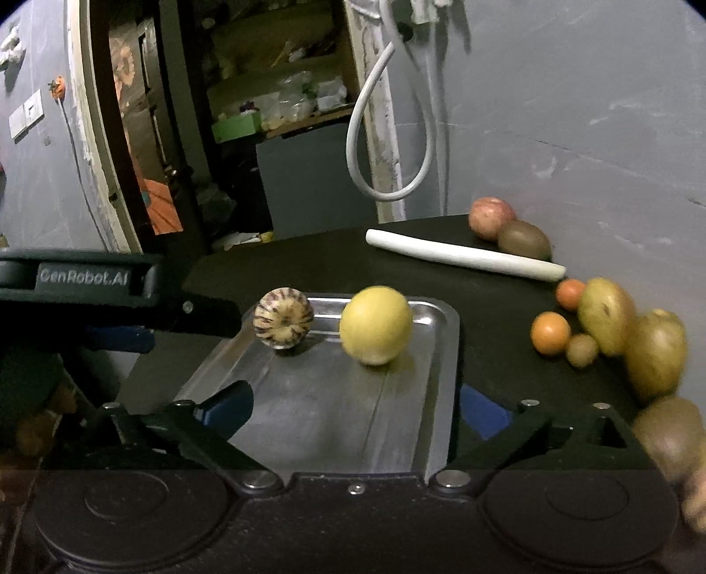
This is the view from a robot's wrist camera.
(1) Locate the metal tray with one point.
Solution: (326, 410)
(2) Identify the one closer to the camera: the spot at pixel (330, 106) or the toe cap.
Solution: Not in this picture.
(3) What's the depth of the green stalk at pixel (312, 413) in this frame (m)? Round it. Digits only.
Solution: Not in the image.
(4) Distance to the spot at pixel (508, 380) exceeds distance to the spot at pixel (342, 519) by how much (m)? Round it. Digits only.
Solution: 0.18
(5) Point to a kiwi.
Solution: (525, 240)
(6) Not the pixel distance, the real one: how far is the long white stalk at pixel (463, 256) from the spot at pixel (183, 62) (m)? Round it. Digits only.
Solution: 1.96
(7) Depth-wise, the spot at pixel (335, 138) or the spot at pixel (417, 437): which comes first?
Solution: spot at pixel (417, 437)
